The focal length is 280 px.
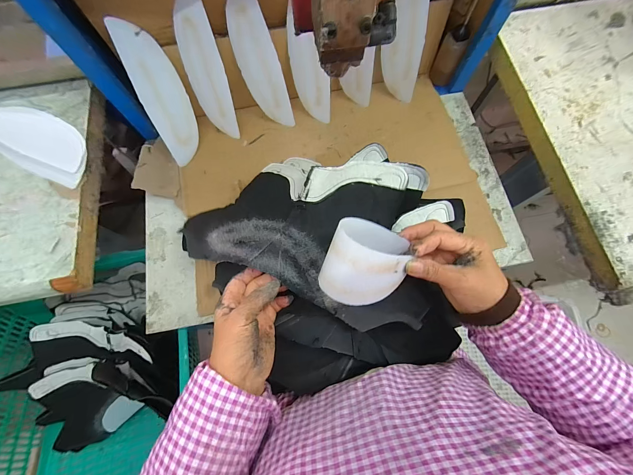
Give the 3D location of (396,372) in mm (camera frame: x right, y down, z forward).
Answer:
(88, 150, 307)

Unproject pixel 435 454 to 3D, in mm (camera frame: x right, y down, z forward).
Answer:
(87, 159, 203)

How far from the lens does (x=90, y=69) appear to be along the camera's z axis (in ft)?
1.328

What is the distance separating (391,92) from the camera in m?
0.562

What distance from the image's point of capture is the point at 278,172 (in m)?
0.458

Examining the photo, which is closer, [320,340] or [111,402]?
[320,340]

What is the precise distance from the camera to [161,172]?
515 mm

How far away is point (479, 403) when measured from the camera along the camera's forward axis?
10.06 inches

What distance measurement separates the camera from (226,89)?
1.577 feet

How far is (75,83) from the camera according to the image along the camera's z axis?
0.536m

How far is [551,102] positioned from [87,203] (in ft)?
2.689

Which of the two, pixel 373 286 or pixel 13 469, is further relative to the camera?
pixel 13 469

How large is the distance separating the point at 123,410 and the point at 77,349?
0.664 feet

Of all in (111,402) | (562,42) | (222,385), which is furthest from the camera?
(111,402)

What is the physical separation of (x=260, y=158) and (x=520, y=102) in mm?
496

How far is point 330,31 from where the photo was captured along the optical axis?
17.2cm

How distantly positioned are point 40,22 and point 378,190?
0.463 meters

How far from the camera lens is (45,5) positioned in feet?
1.078

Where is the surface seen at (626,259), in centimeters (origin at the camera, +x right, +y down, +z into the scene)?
(45.3, 3.2, 40.6)

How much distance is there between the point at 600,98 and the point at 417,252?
0.519 meters

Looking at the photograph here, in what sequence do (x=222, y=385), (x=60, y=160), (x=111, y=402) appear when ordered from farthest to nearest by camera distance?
(x=111, y=402) > (x=60, y=160) > (x=222, y=385)

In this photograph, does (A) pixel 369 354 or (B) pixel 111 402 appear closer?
(A) pixel 369 354

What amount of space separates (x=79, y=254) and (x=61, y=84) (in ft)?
1.178
